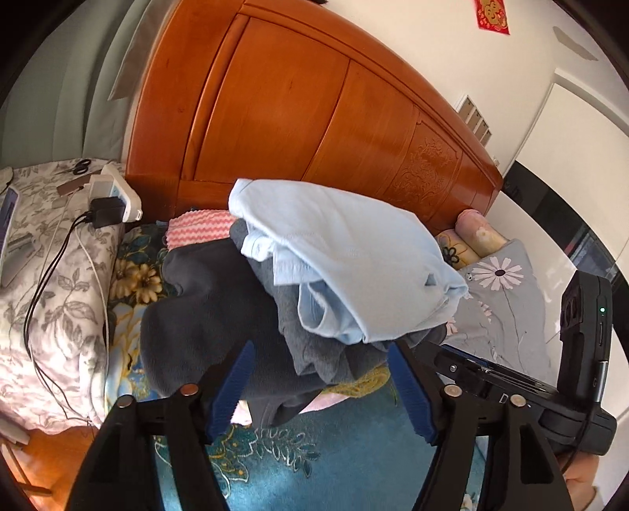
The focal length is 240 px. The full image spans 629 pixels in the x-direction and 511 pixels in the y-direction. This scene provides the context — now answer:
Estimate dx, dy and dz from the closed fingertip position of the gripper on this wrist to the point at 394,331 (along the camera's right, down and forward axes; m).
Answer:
(0.054, 0.004, 0.031)

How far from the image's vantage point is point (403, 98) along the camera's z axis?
1.733 ft

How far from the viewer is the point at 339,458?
0.987 ft

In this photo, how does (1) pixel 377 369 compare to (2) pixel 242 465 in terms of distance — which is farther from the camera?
(1) pixel 377 369

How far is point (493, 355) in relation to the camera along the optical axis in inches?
24.25

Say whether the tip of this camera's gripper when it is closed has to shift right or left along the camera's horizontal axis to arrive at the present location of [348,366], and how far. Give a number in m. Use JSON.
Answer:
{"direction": "right", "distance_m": 0.024}

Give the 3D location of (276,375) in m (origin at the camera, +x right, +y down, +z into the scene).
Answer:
(-0.034, 0.080, 0.182)

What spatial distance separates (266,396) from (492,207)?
77.72 inches

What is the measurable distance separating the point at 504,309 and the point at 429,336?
0.703m

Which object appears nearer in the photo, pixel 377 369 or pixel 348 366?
pixel 348 366

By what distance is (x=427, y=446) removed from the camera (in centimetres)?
36.9

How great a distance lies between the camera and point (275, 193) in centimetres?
20.0

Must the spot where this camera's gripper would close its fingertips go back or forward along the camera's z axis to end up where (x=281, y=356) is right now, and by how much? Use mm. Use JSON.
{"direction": "forward", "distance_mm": 56}

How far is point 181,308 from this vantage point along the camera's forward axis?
17.4cm

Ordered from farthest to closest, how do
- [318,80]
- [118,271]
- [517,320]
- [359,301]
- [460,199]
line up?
1. [460,199]
2. [517,320]
3. [318,80]
4. [118,271]
5. [359,301]

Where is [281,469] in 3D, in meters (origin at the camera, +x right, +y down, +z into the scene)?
(-0.052, 0.270, 0.257)

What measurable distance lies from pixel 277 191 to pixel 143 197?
0.420 meters

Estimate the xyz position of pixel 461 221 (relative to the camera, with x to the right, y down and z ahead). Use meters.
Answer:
(0.696, -0.268, 1.002)

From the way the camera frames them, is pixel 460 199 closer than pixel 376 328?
No

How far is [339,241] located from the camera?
17.5 cm

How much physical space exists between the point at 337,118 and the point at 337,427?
2.120 feet

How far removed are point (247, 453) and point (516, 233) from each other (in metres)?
1.944

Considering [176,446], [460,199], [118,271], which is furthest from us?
[460,199]

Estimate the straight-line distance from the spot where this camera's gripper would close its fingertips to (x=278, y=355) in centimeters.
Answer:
7.0

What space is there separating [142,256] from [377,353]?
0.445 m

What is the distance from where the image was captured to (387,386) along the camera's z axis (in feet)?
1.483

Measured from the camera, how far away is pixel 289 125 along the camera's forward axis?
45.5 cm
